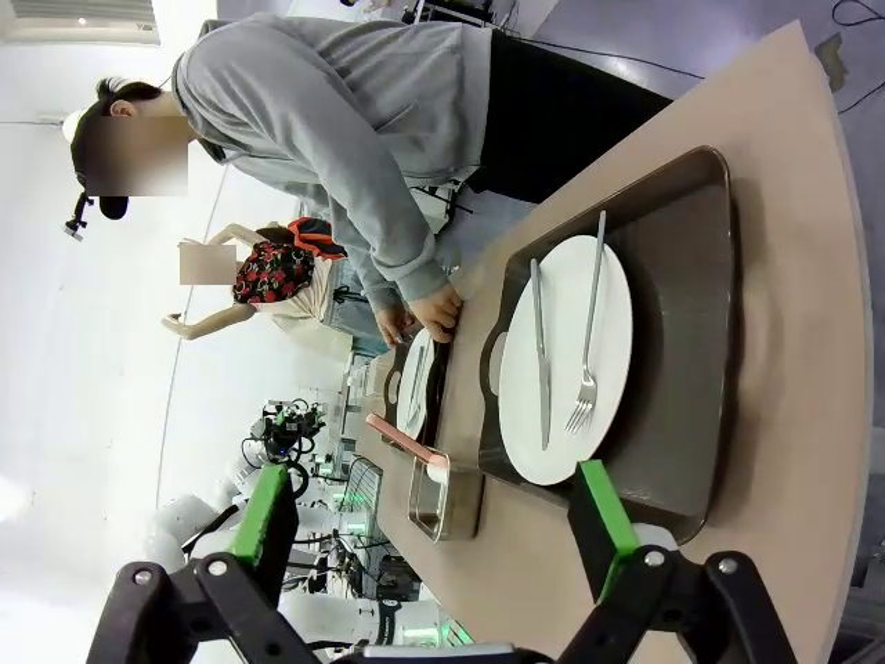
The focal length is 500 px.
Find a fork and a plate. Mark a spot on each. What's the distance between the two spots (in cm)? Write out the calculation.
Fork: pixel (585, 401), depth ≈ 45.1 cm
Plate: pixel (567, 269), depth ≈ 52.2 cm
Difference across the image ≈ 13.3 cm
Depth difference = 52.2 - 45.1 = 7.1 cm
Total distance = √(difference across the image² + depth difference²) = √(13.3² + 7.1²) = 15.1 cm
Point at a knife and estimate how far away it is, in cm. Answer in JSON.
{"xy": [535, 273], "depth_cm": 57.5}
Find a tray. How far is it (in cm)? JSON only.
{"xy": [671, 234], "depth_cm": 38.8}
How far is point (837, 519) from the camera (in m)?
0.20
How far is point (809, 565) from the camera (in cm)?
20.8
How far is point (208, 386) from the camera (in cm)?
390.2
